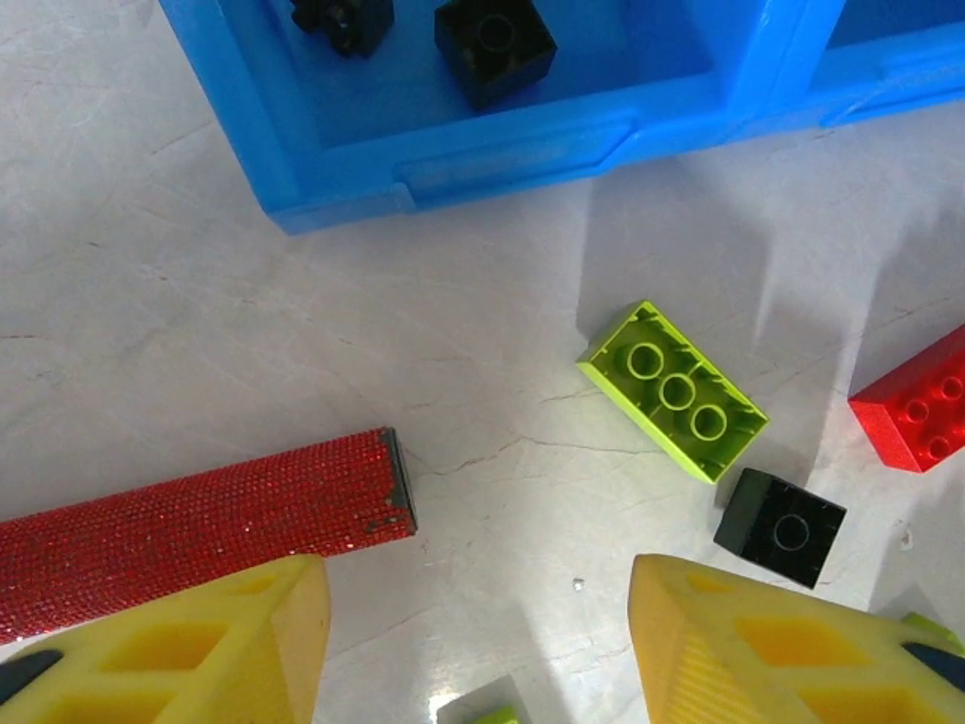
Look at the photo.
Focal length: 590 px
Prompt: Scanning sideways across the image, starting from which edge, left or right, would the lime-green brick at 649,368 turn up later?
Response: left

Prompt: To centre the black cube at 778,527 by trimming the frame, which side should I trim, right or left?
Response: left

